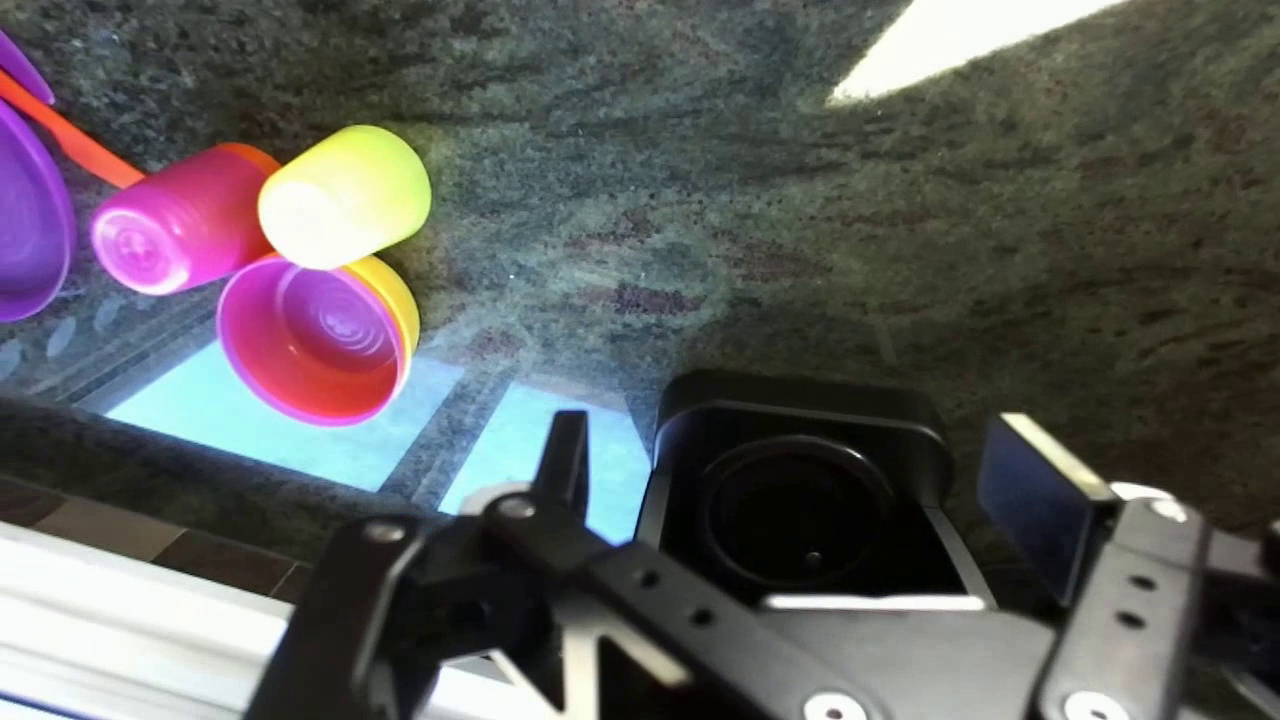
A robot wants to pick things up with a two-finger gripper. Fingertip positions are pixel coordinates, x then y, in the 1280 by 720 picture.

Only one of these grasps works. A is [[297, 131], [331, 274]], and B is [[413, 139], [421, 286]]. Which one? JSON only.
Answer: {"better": "A", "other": "misses"}

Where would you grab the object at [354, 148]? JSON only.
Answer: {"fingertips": [[296, 135], [382, 266]]}

